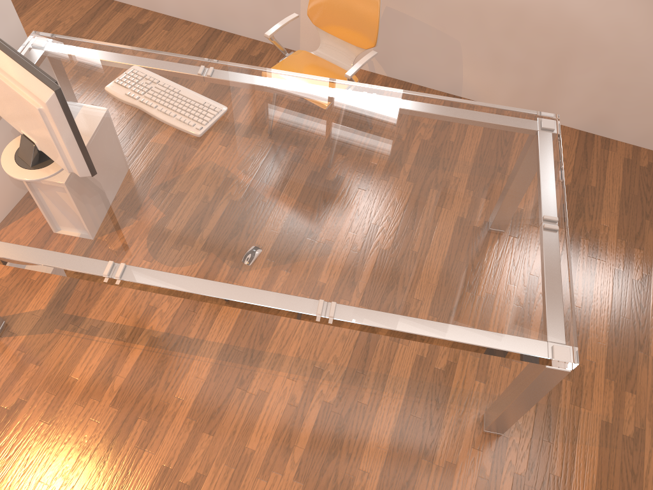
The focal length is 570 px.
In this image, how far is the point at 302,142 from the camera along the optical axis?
83.9 inches

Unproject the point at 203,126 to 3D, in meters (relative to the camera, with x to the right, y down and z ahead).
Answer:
(-0.46, -0.45, 2.12)

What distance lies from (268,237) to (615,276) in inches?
72.5

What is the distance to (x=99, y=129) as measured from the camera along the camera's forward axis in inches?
83.3

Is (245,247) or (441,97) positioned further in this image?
(441,97)

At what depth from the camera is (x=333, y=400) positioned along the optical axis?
92.3 inches

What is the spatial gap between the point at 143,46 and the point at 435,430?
2855 mm

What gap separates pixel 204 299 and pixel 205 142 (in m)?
0.65

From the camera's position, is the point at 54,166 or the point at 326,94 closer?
the point at 54,166

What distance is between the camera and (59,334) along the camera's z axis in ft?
8.03

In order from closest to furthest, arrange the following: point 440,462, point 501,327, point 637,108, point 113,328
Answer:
point 501,327 → point 440,462 → point 113,328 → point 637,108

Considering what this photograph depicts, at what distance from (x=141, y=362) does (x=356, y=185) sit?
120 cm

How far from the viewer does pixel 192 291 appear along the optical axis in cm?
175

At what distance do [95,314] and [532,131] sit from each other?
2006 millimetres

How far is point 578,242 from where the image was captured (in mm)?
2869

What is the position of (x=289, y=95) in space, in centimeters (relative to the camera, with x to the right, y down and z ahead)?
(-15, -60, 227)

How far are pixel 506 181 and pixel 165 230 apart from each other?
122cm

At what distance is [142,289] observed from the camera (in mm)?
1795

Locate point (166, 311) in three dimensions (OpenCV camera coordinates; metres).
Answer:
(-0.72, 0.30, 2.54)

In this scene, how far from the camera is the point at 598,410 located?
2.38 metres

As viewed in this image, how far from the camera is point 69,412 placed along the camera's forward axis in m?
2.26

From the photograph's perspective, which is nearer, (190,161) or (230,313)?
(190,161)

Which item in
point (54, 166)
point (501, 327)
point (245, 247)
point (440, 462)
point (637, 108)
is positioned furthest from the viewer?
point (637, 108)
